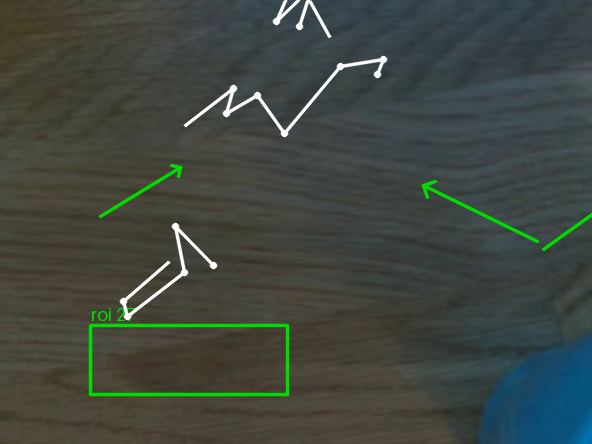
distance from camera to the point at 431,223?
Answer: 0.201 meters.
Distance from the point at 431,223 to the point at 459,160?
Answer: 0.019 meters.
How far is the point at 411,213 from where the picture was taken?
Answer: 0.201 meters.
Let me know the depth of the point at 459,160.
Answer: 0.202 meters.
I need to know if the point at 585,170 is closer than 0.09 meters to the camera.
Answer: No.
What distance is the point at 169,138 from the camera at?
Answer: 0.203 meters.
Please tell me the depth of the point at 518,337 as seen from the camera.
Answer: 0.199 meters.
